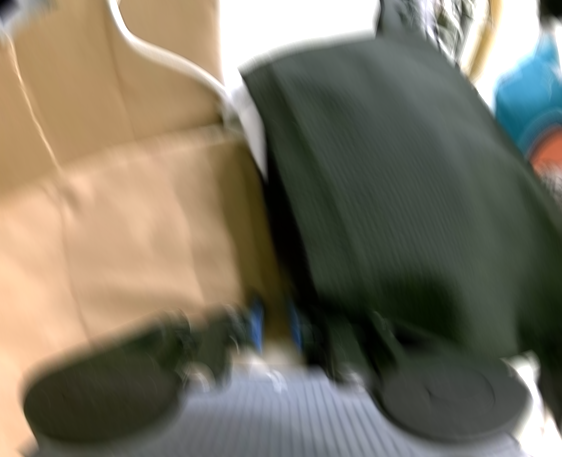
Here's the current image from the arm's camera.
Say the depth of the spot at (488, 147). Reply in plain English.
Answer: The image puts the spot at (488, 147) at a depth of 12.0 centimetres.
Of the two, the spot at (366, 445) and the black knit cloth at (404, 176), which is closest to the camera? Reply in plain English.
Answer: Out of the spot at (366, 445) and the black knit cloth at (404, 176), closest to the camera is the spot at (366, 445).
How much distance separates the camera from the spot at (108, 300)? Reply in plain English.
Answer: The distance from the camera to the spot at (108, 300) is 14.1 centimetres.
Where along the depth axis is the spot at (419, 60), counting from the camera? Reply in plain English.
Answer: The camera sees the spot at (419, 60) at a depth of 16.5 centimetres.
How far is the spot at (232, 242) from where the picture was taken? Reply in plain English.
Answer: From where the picture was taken, the spot at (232, 242) is about 18.0 centimetres away.
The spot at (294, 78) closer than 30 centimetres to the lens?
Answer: yes
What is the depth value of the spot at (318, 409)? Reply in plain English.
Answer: The estimated depth of the spot at (318, 409) from the camera is 4.6 centimetres.
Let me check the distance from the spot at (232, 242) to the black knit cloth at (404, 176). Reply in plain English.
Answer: Taking depth into account, the spot at (232, 242) and the black knit cloth at (404, 176) are 11.9 centimetres apart.
